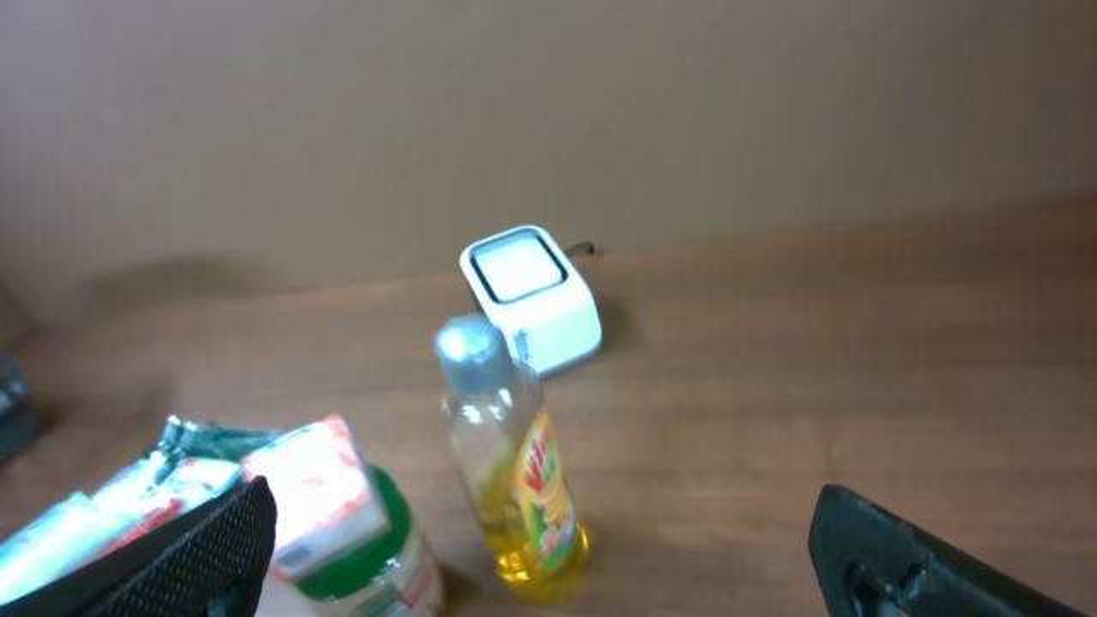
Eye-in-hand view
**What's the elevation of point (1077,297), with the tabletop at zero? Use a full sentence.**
Relative to the tabletop, the height of point (1077,297) is 0.0 cm.

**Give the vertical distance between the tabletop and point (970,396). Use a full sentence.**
Measured up from the tabletop, point (970,396) is at 0.0 cm.

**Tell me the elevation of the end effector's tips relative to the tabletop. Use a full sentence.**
The tool tip's height over the tabletop is 21.3 cm.

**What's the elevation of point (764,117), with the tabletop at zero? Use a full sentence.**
Measured up from the tabletop, point (764,117) is at 12.7 cm.

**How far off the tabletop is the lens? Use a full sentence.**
The lens's height over the tabletop is 28.9 cm.

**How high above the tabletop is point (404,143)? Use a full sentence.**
Measured up from the tabletop, point (404,143) is at 16.8 cm.

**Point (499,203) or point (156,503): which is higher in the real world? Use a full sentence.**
Of point (499,203) and point (156,503), point (499,203) is higher.

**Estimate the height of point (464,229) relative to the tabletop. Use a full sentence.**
Point (464,229) is 5.5 cm above the tabletop.

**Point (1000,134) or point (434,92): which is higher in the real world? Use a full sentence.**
Of point (1000,134) and point (434,92), point (434,92) is higher.

